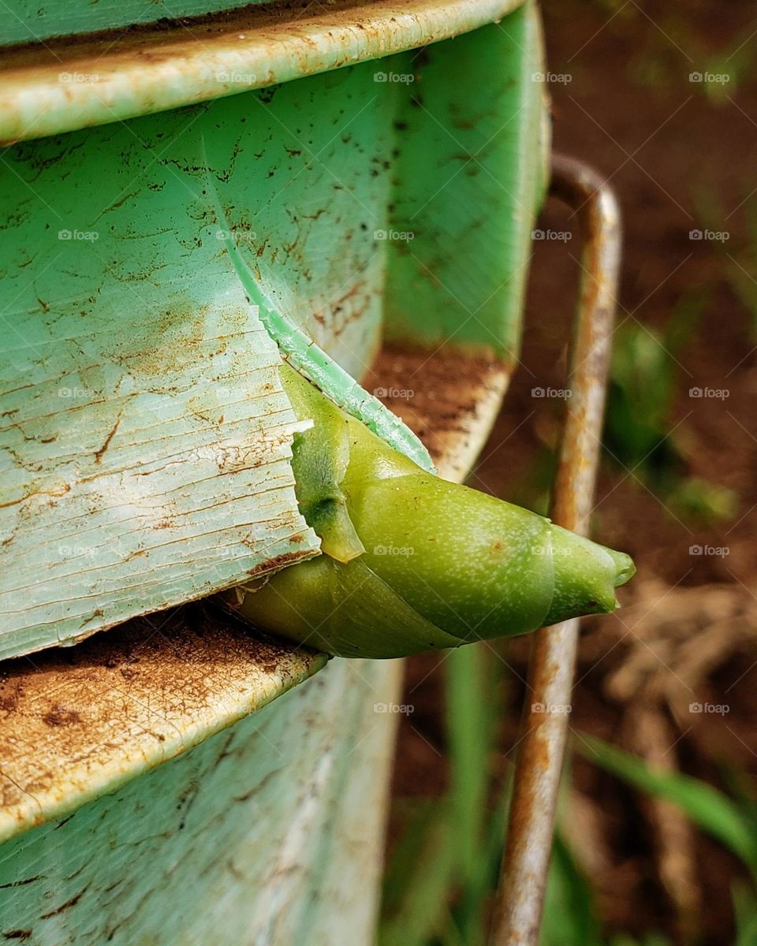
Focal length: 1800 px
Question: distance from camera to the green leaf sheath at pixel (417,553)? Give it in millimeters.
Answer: 317 millimeters

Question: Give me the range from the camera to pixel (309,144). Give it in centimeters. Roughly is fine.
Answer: 35 centimeters

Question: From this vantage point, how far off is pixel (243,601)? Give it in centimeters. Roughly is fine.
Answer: 33 centimeters

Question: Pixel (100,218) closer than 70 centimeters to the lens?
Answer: Yes

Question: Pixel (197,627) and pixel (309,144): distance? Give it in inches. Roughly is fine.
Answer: 4 inches

